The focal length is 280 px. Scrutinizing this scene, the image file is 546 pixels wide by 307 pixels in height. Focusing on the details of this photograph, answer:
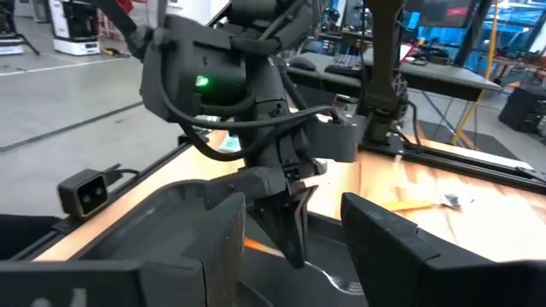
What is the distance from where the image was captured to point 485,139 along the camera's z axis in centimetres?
330.1

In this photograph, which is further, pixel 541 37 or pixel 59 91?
pixel 541 37

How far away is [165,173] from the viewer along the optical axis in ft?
1.487

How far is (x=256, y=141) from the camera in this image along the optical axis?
0.768 feet

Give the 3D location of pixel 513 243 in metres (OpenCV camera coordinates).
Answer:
(0.370, 0.134, 0.417)

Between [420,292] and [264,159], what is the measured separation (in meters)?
0.181

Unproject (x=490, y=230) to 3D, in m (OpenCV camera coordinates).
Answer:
(0.352, 0.120, 0.437)

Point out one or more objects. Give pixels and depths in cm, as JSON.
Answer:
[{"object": "tines", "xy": [339, 281], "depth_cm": 31.4}, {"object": "orange handle", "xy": [255, 246], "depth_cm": 34.5}]

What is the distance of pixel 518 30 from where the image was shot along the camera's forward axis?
4.046m

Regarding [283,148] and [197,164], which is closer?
[283,148]

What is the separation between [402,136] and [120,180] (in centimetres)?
59.9

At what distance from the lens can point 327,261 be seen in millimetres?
338

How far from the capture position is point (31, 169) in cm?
170.2

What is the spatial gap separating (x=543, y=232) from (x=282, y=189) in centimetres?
51.0

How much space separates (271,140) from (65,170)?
6.557ft

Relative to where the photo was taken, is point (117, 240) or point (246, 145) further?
point (117, 240)

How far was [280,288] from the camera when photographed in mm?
296

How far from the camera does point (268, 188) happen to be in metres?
0.204
